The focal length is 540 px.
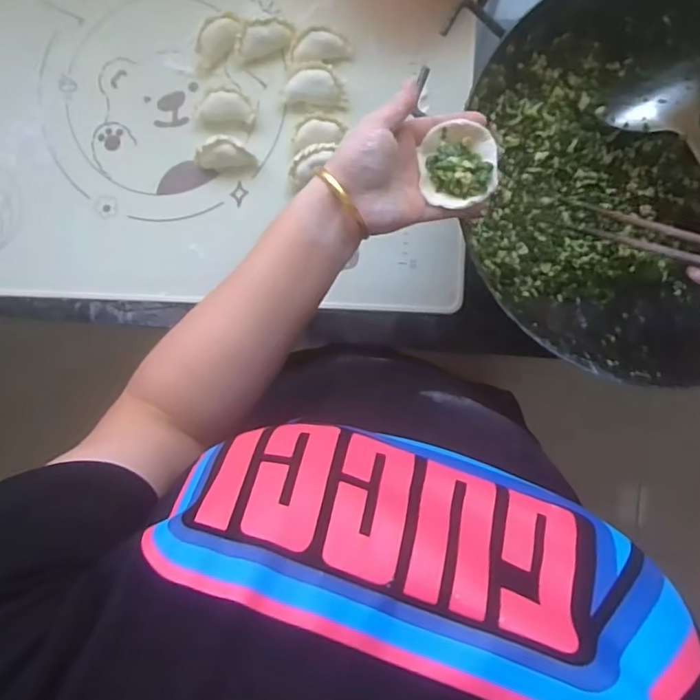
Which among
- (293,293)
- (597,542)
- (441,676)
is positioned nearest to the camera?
(441,676)

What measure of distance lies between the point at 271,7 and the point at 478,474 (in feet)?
1.717

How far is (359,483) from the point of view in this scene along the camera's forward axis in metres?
0.249

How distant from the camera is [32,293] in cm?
59.2

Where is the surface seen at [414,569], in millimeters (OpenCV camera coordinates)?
(27, 91, 226)

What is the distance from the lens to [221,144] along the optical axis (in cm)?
53.3

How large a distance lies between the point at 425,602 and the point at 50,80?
2.114ft

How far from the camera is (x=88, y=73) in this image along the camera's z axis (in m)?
0.575

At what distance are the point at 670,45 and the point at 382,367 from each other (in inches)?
15.23

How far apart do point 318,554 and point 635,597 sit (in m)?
0.142

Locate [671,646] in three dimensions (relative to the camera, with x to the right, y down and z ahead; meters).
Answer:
(0.134, 0.123, 0.225)

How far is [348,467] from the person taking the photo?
0.835 feet

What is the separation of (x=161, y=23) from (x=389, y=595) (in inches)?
23.91

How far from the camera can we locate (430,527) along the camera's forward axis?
0.239 meters

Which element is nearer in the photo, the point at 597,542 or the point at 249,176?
the point at 597,542

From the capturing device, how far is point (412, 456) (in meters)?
0.273

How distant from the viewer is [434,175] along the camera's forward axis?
403mm

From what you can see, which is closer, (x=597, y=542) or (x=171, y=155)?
(x=597, y=542)

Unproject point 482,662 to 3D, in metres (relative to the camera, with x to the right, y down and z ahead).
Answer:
(0.050, 0.119, 0.206)

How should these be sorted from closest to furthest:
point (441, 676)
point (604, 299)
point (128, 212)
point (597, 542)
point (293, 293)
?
point (441, 676) → point (597, 542) → point (293, 293) → point (604, 299) → point (128, 212)

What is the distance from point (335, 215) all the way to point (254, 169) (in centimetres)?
22.7

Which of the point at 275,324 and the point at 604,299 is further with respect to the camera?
the point at 604,299

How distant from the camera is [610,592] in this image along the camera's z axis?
0.234 metres
